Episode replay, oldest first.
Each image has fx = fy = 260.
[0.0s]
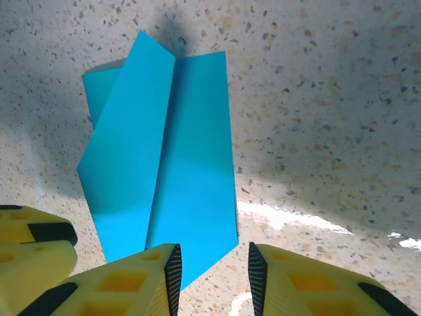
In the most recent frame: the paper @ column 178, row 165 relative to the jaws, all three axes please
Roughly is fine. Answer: 19 mm left; 10 mm up; 52 mm forward.
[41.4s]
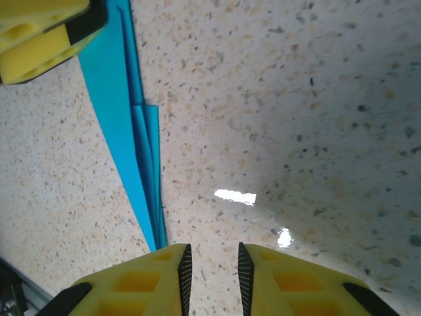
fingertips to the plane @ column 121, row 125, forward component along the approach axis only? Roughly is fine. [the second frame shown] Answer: Approximately 68 mm.
